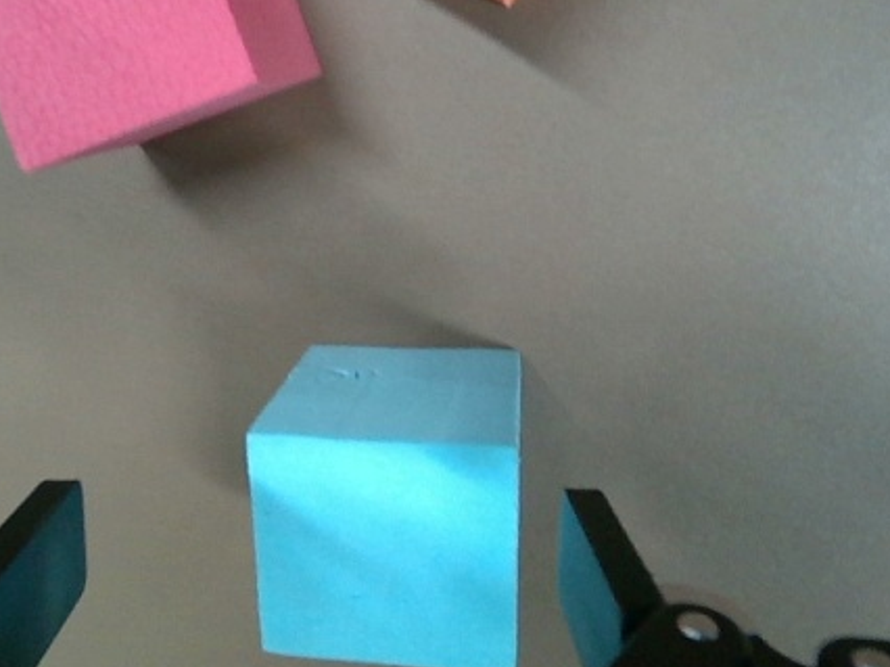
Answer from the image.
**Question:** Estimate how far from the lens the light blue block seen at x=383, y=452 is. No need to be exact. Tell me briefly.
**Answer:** 176 millimeters.

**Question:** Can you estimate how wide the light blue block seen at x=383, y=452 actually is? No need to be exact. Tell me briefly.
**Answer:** 59 millimeters, roughly.

